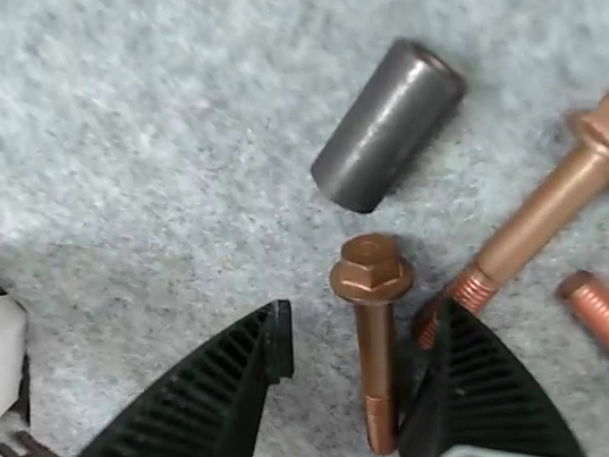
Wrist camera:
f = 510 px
the spot at pixel x=414, y=119 z distance from camera (cm): 10
depth to the spot at pixel x=16, y=343 (cm): 16
est. distance the spot at pixel x=61, y=449 to the spot at pixel x=328, y=75 (cm): 17
the spot at pixel x=61, y=449 distance from lens (cm): 19
the spot at pixel x=79, y=231 distance from viewpoint (cm): 15
viewer distance to the spot at pixel x=328, y=75 (cm): 11
the spot at pixel x=140, y=348 distance from viewpoint (cm): 16
